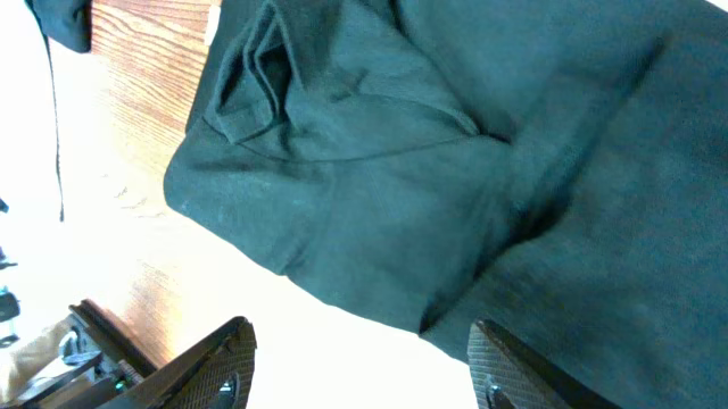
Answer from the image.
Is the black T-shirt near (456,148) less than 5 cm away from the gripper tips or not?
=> no
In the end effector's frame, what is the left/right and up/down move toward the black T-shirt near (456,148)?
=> right: 4.1 cm, up: 2.6 cm
